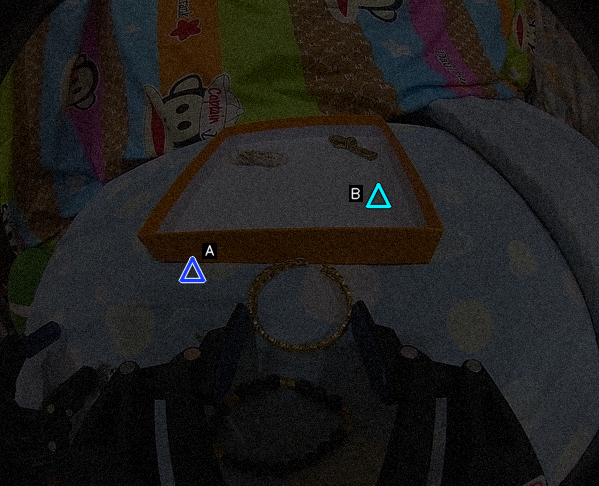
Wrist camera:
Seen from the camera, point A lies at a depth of 15.5 cm.
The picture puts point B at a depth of 18.4 cm.
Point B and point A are 15.9 cm apart.
